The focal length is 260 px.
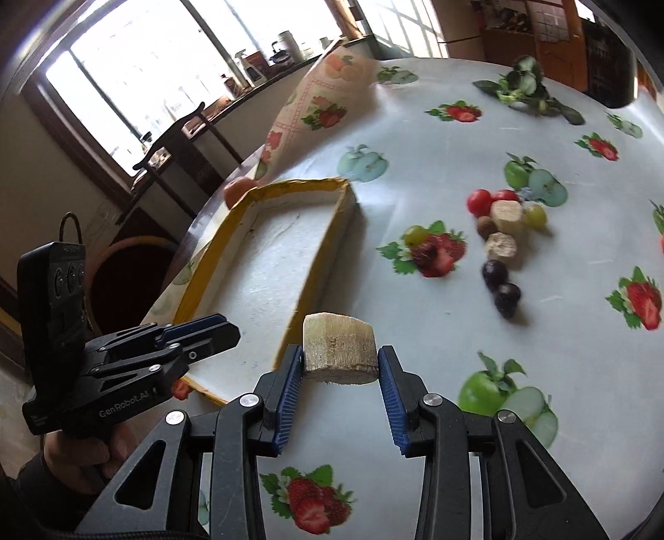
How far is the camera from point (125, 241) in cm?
94.0

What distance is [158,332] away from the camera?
157 millimetres

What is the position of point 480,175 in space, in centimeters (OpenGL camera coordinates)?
(17.7, 13.9, -26.4)

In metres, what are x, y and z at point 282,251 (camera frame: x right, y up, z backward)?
(-0.076, 0.046, -0.335)

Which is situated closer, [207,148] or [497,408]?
[497,408]

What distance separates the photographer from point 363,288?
10.19 inches

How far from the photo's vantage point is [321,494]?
0.522ft

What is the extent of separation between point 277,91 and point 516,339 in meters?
1.50

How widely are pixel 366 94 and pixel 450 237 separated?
37.5cm

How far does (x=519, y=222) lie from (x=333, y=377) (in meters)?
0.22

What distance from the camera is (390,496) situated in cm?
14.0

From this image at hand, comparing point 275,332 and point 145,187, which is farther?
point 145,187

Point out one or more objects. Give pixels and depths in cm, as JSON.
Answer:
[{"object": "pale sugarcane chunk", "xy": [339, 348], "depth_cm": 11.2}, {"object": "tray", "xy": [328, 233], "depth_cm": 26.3}]

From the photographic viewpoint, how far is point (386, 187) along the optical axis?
321mm

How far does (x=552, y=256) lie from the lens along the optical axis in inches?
7.37

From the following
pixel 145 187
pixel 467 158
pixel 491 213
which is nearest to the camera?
pixel 491 213

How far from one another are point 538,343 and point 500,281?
0.210 ft

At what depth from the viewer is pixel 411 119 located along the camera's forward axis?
0.34 metres
